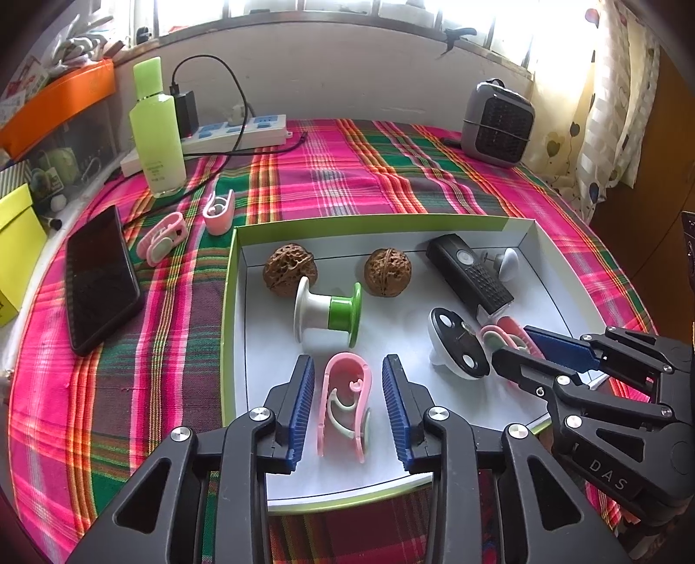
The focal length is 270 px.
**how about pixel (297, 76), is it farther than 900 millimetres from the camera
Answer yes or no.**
No

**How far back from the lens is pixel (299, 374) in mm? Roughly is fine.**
100 millimetres

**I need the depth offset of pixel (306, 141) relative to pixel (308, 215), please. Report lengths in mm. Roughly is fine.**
107 millimetres

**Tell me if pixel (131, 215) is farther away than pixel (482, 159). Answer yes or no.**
No

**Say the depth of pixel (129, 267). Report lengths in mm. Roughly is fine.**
151 millimetres

